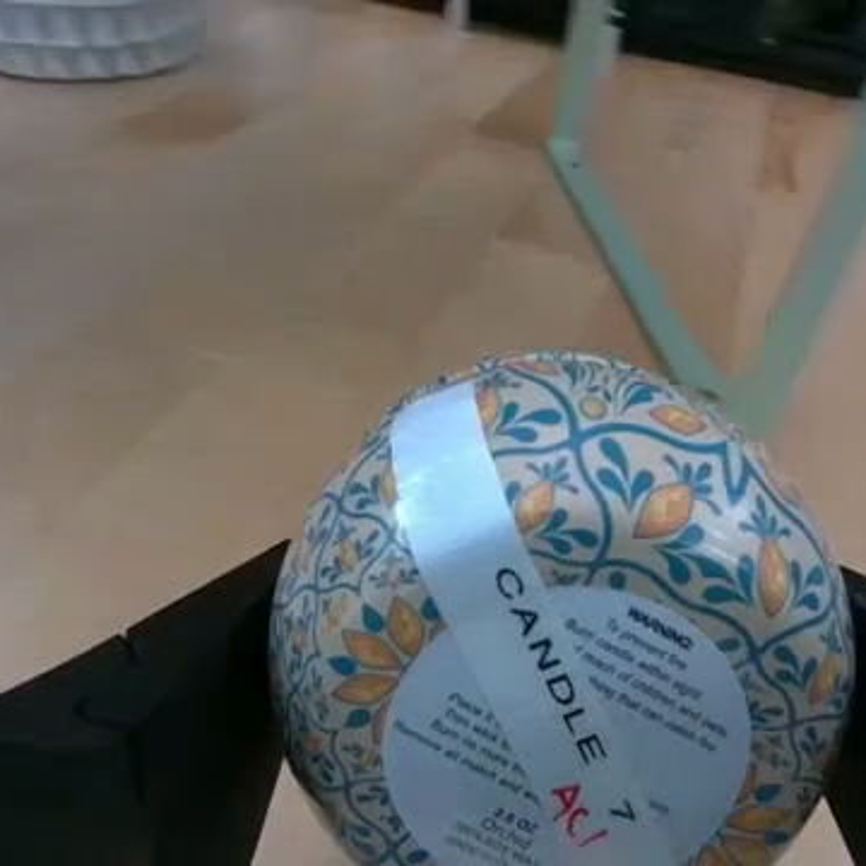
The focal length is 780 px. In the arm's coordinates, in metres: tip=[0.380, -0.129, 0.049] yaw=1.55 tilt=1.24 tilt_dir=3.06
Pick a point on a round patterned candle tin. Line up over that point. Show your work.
Round patterned candle tin: at (564, 600)
Spot straight below the gripper: (535, 577)
Offset right in the picture ≈ -0.004 m
Offset up in the picture ≈ -0.027 m
Picture right, in the arm's axes = (cos(yaw), sin(yaw)) = (cos(1.55), sin(1.55)) = (0.021, 1.000)
Picture up, in the arm's axes = (-sin(yaw), cos(yaw)) = (-1.000, 0.021)
Move = offset right × picture right + offset up × picture up = -0.004 × (0.021, 1.000) + (-0.027) × (-1.000, 0.021) = (0.027, -0.005) m
Goal = tip + move = (0.380, -0.129) + (0.027, -0.005) = (0.407, -0.134) m
Distance to move = √(0.027² + (-0.005)²) = 0.027 m
Lined up before the move (within 0.02 m)? 0.027 ≥ 0.02, so no
